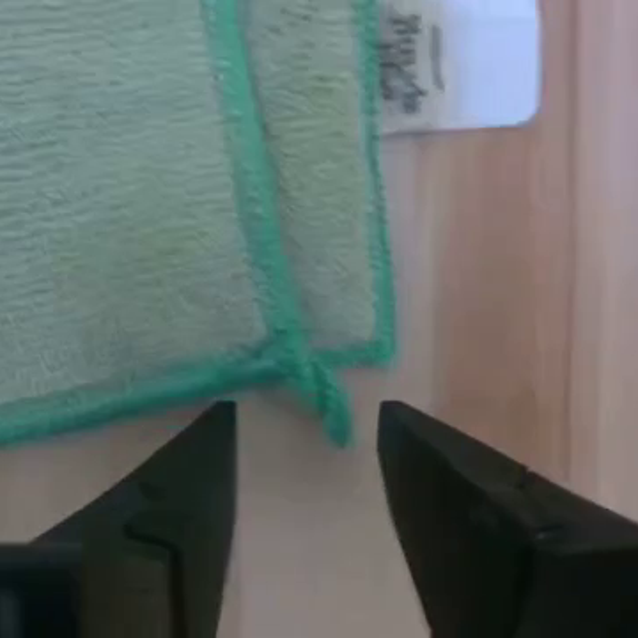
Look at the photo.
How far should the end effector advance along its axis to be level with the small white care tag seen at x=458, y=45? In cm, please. 3.8 centimetres
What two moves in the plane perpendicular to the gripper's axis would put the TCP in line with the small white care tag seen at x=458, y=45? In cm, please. 3.2 centimetres right; 6.8 centimetres up
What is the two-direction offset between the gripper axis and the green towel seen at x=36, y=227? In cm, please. 5.0 centimetres left; 3.5 centimetres up
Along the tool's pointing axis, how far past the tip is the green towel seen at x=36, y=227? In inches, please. 0.3 inches
